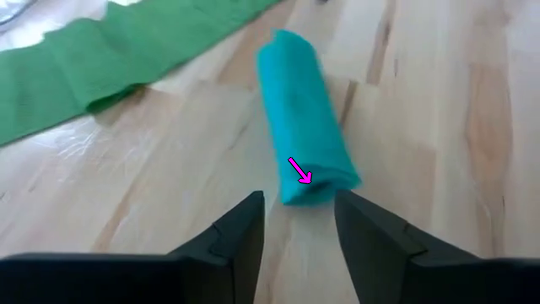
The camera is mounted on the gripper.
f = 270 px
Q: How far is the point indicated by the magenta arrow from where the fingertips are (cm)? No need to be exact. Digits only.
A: 3
